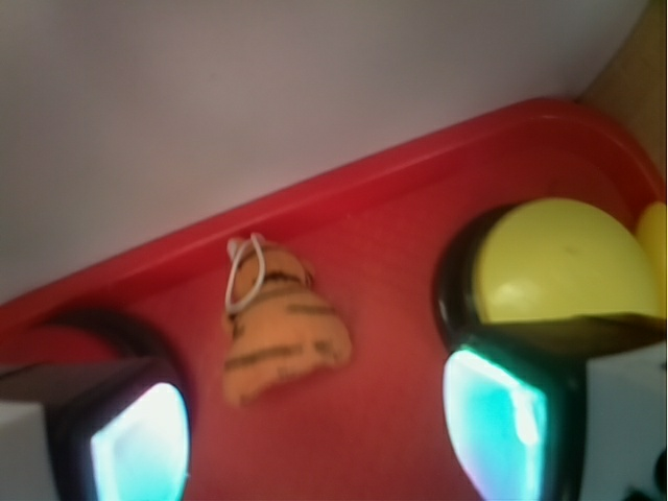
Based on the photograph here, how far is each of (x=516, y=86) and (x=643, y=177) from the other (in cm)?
7.8

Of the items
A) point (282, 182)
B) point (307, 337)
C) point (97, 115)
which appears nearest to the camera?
point (97, 115)

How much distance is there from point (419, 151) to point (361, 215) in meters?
0.04

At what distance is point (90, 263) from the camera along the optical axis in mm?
150

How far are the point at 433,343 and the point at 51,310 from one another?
171 mm

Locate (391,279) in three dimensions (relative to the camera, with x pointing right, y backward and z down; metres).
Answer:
(0.034, -0.159, 0.011)

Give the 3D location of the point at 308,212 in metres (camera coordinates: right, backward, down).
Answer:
(-0.004, -0.158, -0.020)

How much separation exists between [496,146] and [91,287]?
0.659 feet

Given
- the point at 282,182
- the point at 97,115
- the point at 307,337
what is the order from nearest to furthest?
the point at 97,115 → the point at 307,337 → the point at 282,182

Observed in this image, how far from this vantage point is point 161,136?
10.8 cm

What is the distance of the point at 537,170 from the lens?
0.17 m

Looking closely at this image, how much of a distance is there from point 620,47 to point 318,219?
0.545ft

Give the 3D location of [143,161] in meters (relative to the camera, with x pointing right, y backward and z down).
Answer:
(-0.059, -0.114, -0.032)

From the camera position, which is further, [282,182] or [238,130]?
[282,182]

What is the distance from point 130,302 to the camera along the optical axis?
0.524 ft

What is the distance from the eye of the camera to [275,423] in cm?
14.4

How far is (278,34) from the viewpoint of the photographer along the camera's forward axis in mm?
93

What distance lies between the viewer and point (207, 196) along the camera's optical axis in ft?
0.47

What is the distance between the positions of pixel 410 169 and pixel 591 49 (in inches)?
3.91

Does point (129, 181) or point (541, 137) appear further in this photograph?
point (541, 137)

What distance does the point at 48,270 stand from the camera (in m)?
0.14

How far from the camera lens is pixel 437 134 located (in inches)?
6.26
